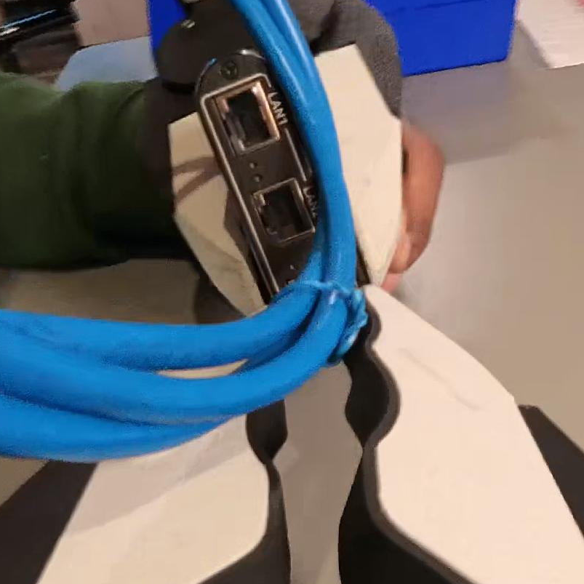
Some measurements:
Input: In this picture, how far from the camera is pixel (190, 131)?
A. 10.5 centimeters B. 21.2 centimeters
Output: B
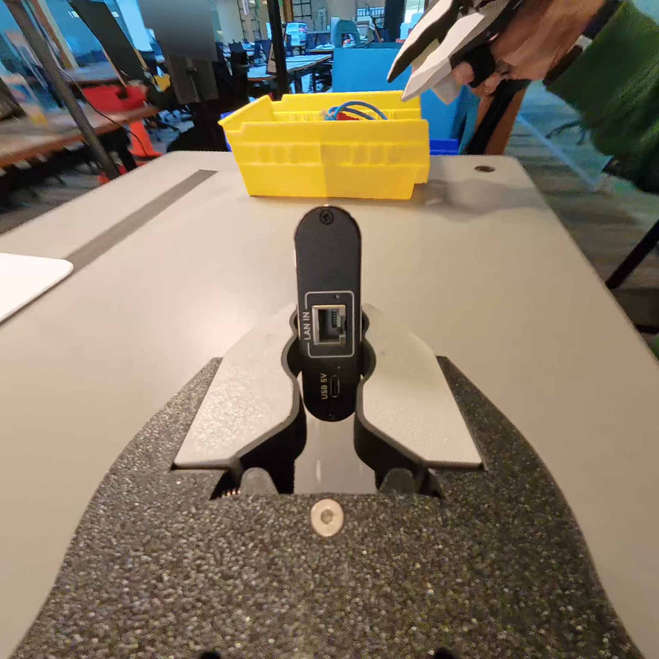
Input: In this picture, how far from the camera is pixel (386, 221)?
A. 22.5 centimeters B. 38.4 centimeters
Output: B
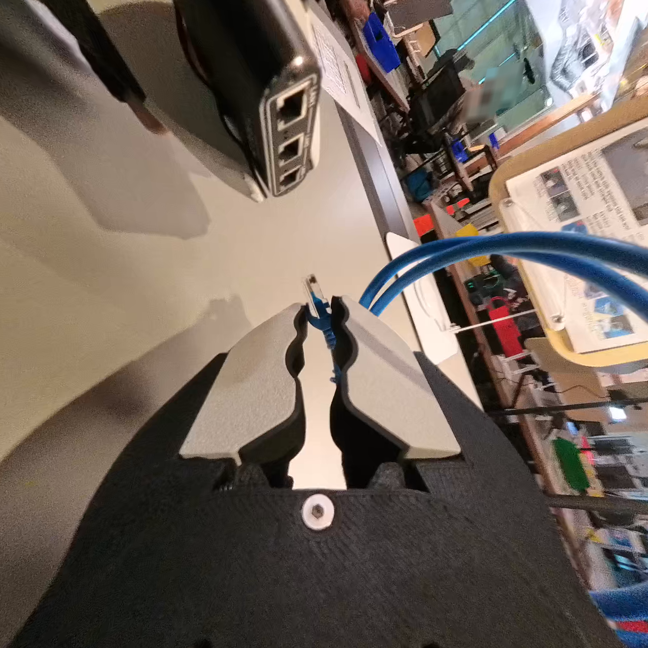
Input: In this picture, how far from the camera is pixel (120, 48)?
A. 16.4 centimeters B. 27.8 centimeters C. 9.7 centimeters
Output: C
